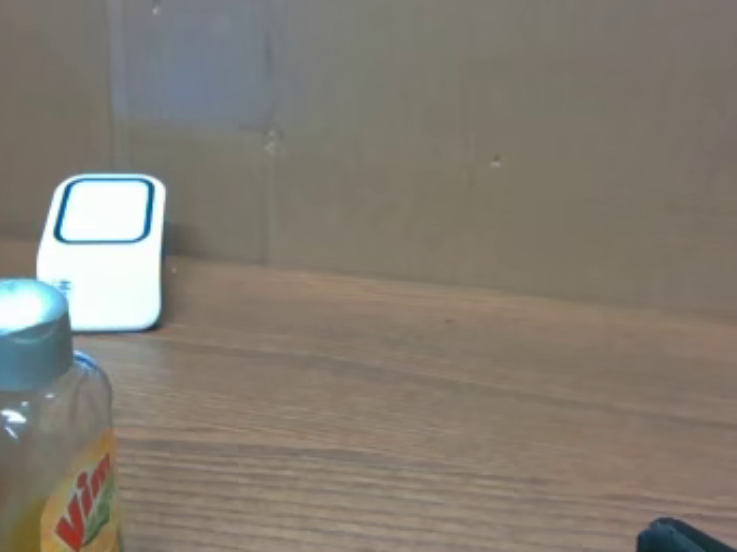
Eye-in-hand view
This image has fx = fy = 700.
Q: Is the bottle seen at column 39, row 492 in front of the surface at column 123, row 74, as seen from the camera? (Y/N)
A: Y
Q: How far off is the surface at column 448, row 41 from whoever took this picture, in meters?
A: 0.560 meters
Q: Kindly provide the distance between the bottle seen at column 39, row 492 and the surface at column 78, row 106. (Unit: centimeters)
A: 49.5 centimeters
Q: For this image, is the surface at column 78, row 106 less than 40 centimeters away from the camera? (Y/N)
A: N
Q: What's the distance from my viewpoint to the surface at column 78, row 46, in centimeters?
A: 59.8 centimeters
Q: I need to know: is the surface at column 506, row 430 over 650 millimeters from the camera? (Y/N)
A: N
